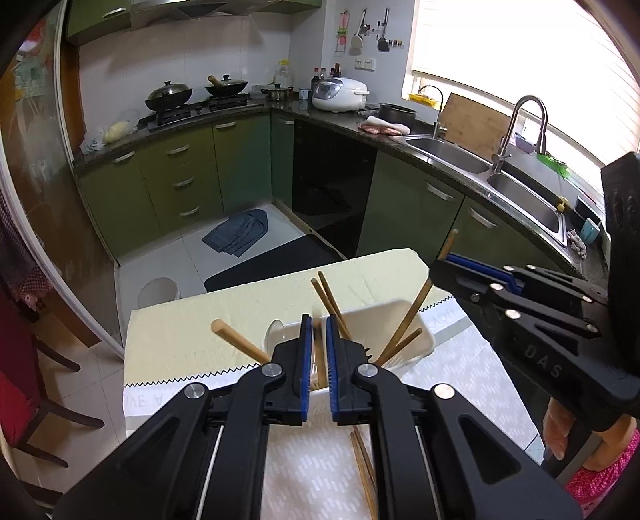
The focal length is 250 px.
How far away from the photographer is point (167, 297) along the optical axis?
40.70 inches

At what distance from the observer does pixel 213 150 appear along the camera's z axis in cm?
130.6

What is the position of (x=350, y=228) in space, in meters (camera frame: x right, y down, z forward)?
(0.168, -0.179, 1.268)

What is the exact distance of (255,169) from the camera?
1608 mm

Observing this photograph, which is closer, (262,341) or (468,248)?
(262,341)

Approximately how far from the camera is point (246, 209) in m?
1.79

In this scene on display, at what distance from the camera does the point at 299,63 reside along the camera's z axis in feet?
4.99

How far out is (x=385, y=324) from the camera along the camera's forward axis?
22.8 centimetres

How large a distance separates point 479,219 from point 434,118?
0.83m

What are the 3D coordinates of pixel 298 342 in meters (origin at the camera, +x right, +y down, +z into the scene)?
(-0.008, 0.033, 0.099)

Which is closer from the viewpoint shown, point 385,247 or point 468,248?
point 468,248

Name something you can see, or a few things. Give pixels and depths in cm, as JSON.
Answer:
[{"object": "yellow cloth", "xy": [248, 304], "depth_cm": 39.7}, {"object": "sink counter", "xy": [520, 188], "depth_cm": 77.6}, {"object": "white utensil basket", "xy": [380, 320], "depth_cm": 22.4}, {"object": "wooden stick", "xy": [320, 360], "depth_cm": 12.5}]

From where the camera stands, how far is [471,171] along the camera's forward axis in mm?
906

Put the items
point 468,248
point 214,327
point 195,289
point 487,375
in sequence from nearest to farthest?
1. point 214,327
2. point 487,375
3. point 468,248
4. point 195,289

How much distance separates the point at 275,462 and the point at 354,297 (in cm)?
29.3

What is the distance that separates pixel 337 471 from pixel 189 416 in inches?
11.06

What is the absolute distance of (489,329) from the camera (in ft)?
0.28

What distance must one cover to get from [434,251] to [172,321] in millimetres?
894
